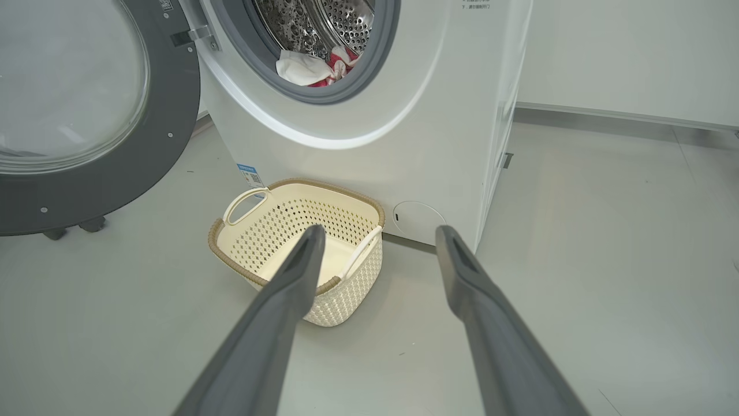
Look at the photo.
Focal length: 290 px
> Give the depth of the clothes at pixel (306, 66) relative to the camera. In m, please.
Close to 0.479 m.
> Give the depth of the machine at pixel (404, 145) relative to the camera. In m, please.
Close to 0.432 m.
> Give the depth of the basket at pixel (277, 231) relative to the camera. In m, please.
Close to 0.609 m.
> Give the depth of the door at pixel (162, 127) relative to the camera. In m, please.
Close to 0.458 m.
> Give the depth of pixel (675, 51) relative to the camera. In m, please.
Close to 0.603 m.
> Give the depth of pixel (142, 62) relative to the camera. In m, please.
Close to 0.409 m.
